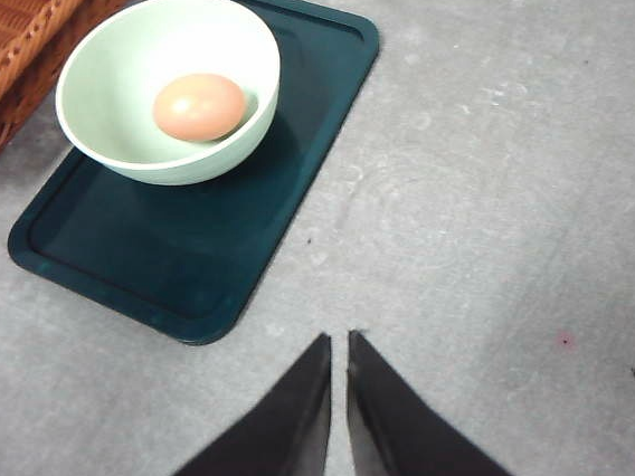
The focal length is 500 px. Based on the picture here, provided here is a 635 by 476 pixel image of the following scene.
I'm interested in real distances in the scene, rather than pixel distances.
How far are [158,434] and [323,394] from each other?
0.220 meters

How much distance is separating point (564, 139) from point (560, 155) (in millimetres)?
14

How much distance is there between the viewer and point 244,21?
1.060 feet

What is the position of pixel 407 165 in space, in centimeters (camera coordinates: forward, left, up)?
(33.4, -6.0, 4.8)

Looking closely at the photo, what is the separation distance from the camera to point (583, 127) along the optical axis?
13.11 inches

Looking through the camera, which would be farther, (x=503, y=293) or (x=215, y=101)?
(x=215, y=101)

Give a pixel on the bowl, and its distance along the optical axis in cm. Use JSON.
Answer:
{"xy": [162, 85], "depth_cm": 35.3}

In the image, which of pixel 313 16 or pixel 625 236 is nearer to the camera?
pixel 625 236

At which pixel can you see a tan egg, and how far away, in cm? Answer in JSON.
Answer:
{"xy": [200, 107], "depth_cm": 31.6}

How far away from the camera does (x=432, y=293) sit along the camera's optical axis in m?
0.298

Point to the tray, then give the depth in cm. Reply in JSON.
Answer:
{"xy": [140, 264], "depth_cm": 32.1}

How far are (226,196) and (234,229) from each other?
0.026 metres

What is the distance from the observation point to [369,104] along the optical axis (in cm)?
35.8

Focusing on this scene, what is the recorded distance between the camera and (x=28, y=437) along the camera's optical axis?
0.288m

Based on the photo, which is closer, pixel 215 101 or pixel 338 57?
pixel 215 101

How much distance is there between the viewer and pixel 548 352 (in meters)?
0.278

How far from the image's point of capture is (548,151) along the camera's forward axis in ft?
1.077

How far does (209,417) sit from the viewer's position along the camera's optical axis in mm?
283

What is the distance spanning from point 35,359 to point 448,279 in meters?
0.248

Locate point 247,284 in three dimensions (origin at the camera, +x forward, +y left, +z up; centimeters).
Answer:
(30.4, 4.2, -2.8)
